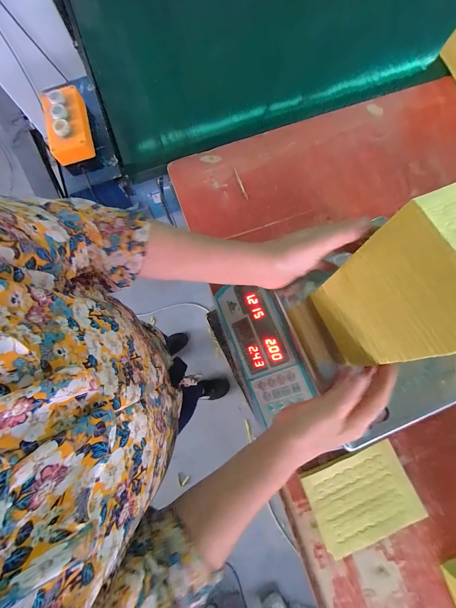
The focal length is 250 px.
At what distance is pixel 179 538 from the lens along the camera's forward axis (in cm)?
27.1

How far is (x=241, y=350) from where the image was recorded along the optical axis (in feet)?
1.403

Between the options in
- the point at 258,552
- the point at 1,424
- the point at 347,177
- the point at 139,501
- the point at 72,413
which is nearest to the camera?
the point at 1,424

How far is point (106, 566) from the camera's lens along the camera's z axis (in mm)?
190

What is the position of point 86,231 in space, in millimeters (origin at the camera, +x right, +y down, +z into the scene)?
(-157, -80, 273)

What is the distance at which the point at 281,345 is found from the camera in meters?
0.395

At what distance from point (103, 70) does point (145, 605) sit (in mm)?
1621

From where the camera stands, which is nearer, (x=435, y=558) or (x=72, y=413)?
(x=72, y=413)

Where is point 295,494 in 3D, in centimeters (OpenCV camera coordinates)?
(11.0, 31.4, 40.6)

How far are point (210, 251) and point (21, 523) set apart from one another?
10.21 inches

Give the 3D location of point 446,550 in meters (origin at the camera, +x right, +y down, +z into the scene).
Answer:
(0.340, 0.383, 0.383)

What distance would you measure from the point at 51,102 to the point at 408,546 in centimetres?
98.5

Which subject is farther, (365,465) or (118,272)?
(365,465)

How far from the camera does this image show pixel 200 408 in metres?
1.220

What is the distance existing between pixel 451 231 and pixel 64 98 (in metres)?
0.658

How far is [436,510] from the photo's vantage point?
39.7 cm

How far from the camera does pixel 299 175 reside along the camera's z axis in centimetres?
55.6

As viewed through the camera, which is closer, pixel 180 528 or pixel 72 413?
pixel 72 413

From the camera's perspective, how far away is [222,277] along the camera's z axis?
307 mm

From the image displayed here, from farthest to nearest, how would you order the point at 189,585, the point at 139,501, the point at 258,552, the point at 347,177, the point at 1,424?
1. the point at 258,552
2. the point at 347,177
3. the point at 189,585
4. the point at 139,501
5. the point at 1,424

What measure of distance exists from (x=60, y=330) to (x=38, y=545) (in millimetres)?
137

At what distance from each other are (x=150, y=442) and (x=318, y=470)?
11.69 inches

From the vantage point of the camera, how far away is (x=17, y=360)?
0.158m
